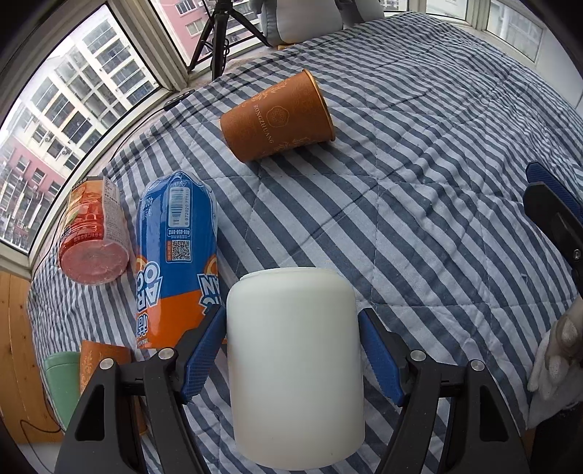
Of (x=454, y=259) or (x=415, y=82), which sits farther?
(x=415, y=82)

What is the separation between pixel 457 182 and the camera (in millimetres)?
159

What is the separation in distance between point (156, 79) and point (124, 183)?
0.935ft

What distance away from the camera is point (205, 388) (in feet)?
0.469

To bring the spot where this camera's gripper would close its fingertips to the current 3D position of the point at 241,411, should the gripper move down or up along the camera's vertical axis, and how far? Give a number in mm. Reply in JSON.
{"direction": "down", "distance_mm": 44}

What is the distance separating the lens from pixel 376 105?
206mm

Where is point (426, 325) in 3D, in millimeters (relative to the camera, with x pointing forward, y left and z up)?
(131, -94, -54)

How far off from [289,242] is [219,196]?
0.084 metres

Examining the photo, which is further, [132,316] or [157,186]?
[132,316]

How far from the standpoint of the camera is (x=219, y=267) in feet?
0.577

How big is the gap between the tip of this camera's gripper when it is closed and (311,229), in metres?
0.066

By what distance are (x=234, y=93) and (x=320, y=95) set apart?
0.198 m

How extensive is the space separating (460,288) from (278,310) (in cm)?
13.7

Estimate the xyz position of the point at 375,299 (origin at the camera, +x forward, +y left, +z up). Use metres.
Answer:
(0.145, -0.057, -0.035)

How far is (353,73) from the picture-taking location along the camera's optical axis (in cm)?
23.5

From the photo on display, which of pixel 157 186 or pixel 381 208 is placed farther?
pixel 381 208

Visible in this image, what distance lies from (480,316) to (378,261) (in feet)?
0.322

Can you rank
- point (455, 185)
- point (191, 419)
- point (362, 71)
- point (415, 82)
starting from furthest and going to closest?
point (362, 71), point (415, 82), point (455, 185), point (191, 419)

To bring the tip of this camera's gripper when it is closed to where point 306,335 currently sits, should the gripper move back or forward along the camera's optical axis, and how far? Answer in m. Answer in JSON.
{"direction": "back", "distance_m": 0.040}

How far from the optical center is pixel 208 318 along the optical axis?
0.100m

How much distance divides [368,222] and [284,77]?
0.253 meters

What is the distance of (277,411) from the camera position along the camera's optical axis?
7.8 cm

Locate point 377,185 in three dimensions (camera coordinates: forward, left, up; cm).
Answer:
(17.4, -7.1, 5.3)

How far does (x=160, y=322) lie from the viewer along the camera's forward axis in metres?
0.104

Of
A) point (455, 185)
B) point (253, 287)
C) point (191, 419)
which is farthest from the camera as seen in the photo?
point (455, 185)

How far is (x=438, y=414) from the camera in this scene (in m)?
0.104

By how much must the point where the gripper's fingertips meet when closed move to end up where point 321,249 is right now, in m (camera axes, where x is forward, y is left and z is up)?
(0.034, -0.022, 0.034)
